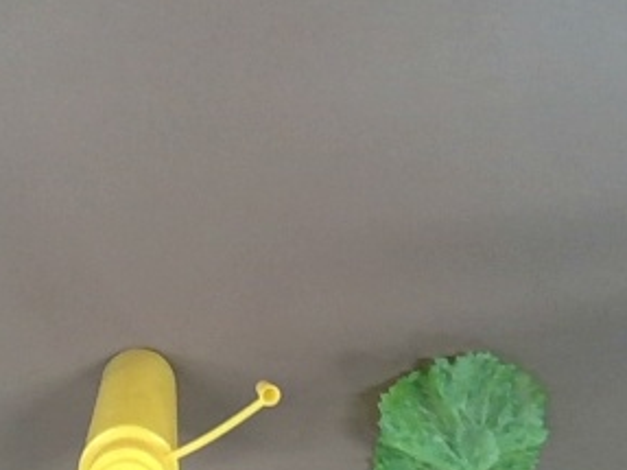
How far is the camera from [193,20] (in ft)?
1.647

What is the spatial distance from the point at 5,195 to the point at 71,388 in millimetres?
129

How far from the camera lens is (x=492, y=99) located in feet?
1.779

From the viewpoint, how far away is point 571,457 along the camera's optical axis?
1.935ft

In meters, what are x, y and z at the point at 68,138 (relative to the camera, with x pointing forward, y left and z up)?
(0.500, 0.149, 0.059)

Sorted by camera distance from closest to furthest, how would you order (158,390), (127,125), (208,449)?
(158,390), (127,125), (208,449)

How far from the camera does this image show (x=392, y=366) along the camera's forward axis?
1.833 feet

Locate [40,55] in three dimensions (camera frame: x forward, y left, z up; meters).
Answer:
(0.489, 0.164, 0.108)

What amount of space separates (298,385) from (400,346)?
0.229 feet

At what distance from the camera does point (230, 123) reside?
51.6 cm

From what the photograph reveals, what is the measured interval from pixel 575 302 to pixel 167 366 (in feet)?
0.863

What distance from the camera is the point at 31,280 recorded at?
1.672 ft

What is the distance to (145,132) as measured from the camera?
507 millimetres

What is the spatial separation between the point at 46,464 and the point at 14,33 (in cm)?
27.3

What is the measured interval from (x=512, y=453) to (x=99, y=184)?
310 millimetres

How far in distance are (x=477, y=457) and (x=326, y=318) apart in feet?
0.415

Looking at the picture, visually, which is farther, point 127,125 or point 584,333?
point 584,333

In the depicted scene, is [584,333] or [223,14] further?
[584,333]

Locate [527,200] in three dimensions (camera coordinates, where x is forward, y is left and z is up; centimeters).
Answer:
(55.7, -13.2, 2.3)

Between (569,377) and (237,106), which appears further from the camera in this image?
(569,377)

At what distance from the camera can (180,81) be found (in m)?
0.506

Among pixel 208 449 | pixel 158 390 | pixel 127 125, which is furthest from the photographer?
pixel 208 449

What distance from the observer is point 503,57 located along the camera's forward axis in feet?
1.770
